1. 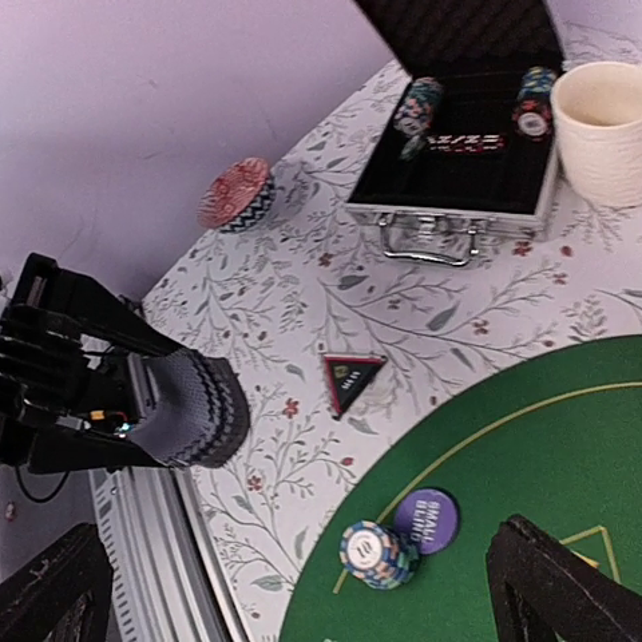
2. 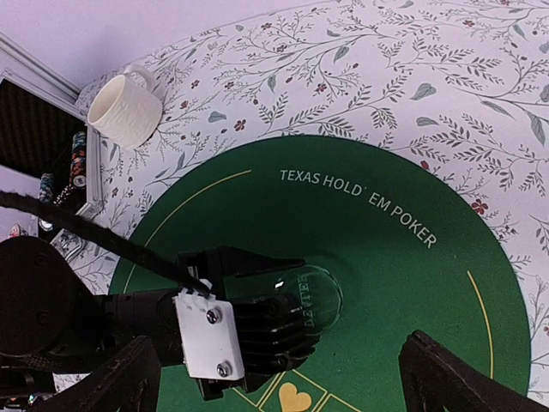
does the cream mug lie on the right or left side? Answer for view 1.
right
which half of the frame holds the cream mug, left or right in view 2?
left
